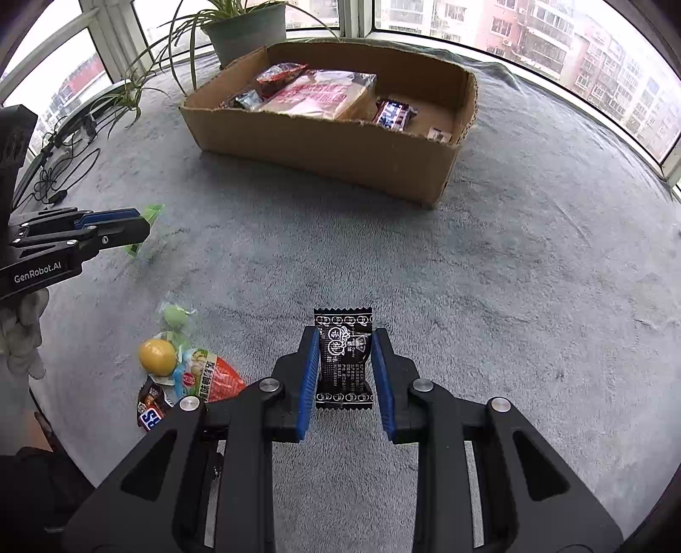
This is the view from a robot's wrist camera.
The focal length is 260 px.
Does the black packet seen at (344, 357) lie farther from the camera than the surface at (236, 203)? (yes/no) no
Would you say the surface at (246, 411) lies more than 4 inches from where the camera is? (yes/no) no
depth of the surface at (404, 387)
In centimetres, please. 7.7 centimetres
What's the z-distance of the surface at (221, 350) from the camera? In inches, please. 5.9 inches
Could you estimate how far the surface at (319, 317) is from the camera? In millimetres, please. 119 millimetres
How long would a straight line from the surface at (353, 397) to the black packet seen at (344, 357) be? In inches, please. 0.8 inches
